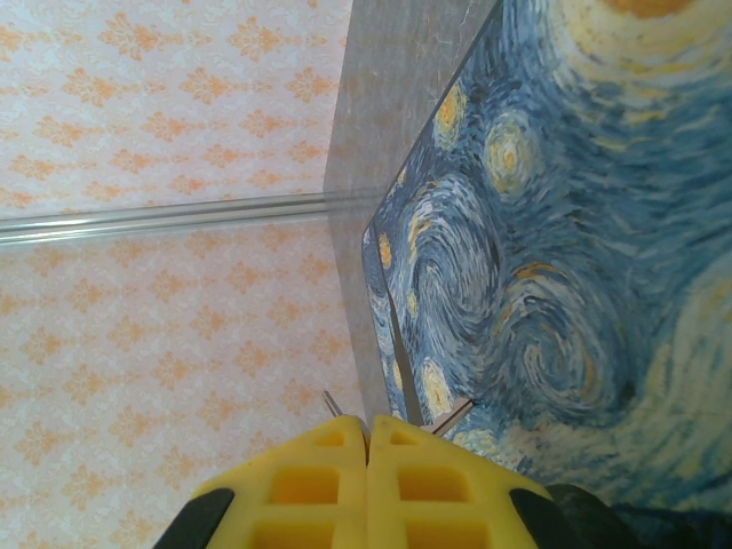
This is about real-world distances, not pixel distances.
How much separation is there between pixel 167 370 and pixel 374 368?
35.5 centimetres

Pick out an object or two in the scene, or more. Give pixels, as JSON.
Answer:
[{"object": "key", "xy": [452, 415]}]

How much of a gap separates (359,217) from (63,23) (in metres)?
0.349

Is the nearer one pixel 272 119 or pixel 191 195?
pixel 272 119

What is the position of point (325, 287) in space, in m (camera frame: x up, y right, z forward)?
(-0.030, -0.080, 0.790)

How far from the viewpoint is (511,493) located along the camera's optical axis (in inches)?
2.48

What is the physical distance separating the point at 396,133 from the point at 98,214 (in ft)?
1.962

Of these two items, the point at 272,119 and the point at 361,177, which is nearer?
the point at 361,177

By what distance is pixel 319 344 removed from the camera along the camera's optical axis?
2.471 feet

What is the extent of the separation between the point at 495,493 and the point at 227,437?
69.6 centimetres

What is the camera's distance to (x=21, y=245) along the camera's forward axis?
28.45 inches

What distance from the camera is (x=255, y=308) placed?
75.6cm

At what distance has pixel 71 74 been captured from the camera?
1.580ft

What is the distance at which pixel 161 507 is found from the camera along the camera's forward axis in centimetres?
63.2

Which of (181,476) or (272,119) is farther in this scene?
(181,476)

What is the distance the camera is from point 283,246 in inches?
31.60

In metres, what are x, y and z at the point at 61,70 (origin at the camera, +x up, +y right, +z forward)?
(0.215, -0.332, 0.475)

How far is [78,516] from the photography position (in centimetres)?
61.2
